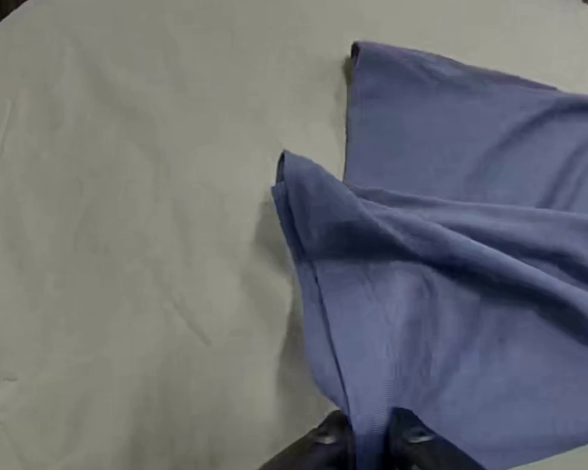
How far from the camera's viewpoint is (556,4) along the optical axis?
0.486 m

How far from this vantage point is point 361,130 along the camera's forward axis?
20.7 cm

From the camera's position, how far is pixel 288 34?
0.998ft

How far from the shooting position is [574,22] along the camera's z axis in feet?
1.402

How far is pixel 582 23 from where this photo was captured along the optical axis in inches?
17.02

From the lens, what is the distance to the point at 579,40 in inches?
14.51

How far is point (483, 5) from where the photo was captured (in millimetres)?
395
